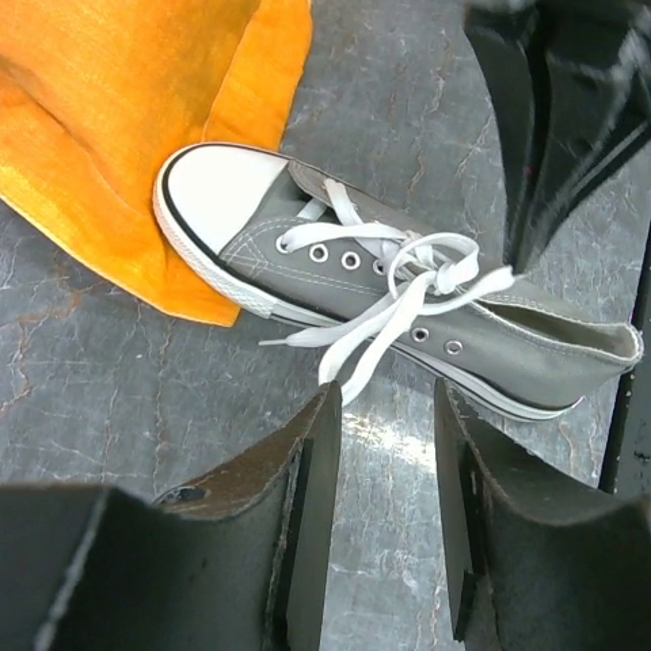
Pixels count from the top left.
If I draw an arrow from the gripper to the white toe cap at pixel (217, 183), does it point right or left? -> left
Would tapping the white toe cap at pixel (217, 183) from the right move it closer to the middle of the image? -> no
